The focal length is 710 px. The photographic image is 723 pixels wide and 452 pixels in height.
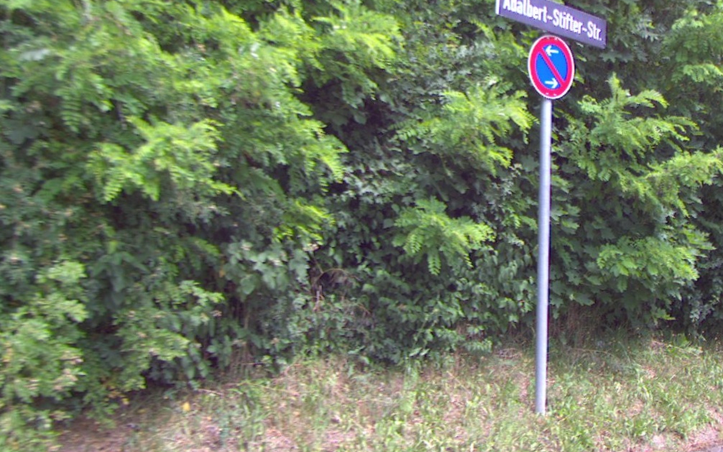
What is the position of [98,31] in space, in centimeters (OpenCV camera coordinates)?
(-109, -77, 299)

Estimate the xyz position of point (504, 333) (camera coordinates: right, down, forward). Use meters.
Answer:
(1.20, 0.86, 5.88)

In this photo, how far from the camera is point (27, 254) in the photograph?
3.44m

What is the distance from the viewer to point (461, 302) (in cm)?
535

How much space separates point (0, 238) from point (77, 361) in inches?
26.7

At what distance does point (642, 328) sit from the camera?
264 inches

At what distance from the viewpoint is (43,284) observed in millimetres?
3376

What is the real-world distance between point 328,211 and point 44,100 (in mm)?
2020

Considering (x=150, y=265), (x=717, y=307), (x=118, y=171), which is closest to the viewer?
(x=118, y=171)

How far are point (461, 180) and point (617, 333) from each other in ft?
7.79

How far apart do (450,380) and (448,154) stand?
1573 millimetres

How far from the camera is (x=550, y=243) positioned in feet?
18.7

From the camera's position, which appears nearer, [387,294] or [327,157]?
[327,157]

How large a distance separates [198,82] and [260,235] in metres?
1.33

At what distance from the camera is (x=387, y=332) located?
510 centimetres

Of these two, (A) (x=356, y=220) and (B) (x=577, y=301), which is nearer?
(A) (x=356, y=220)

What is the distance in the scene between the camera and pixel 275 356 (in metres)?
4.53

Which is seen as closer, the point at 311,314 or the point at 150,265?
the point at 150,265

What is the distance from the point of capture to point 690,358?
6.40 meters

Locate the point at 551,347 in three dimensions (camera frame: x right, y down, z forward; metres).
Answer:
(1.60, 0.99, 5.90)

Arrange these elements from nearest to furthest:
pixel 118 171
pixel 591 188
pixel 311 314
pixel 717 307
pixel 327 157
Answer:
pixel 118 171, pixel 327 157, pixel 311 314, pixel 591 188, pixel 717 307

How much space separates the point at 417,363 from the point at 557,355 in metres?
1.44

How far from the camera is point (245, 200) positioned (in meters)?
4.34
